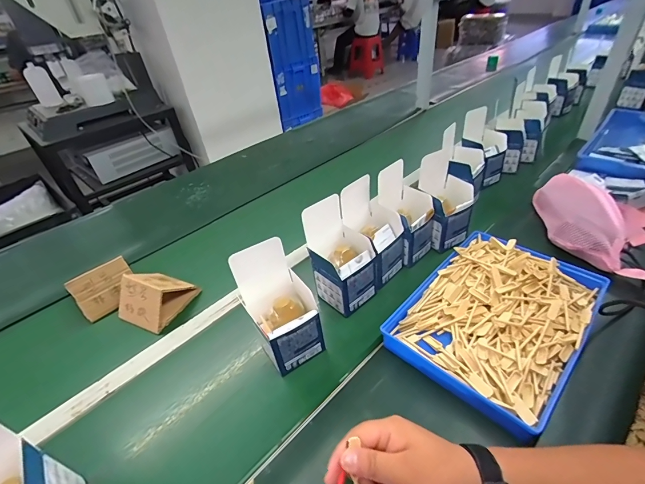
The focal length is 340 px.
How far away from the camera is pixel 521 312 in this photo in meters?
0.496

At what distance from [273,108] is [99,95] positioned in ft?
3.295

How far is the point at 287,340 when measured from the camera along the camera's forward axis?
476 mm

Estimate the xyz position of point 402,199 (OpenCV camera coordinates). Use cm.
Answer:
(16.4, -8.6, 68.5)

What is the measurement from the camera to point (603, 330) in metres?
0.481

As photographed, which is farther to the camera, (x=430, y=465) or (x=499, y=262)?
(x=499, y=262)

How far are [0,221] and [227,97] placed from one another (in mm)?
1508

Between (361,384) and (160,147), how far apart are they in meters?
2.046

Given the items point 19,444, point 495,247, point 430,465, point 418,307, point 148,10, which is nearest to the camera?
point 430,465

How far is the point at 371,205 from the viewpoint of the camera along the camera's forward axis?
25.70 inches

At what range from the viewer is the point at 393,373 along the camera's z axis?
489 millimetres

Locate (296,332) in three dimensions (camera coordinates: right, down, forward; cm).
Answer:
(-3.6, 12.9, 48.0)

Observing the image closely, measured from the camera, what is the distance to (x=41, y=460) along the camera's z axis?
0.375 metres

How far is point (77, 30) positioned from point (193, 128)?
0.659 metres

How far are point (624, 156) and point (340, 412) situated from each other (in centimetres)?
89.3

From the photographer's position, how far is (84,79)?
186.8 cm

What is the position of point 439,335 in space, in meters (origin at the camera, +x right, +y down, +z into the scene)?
(0.182, 0.145, 0.510)

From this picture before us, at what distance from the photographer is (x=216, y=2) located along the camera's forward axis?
1.947 metres

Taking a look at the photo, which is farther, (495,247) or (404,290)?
(404,290)

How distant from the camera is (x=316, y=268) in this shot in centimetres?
57.8

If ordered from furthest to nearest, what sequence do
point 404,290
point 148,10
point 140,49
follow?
1. point 140,49
2. point 148,10
3. point 404,290

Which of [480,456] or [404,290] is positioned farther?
[404,290]

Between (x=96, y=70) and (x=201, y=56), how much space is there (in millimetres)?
537
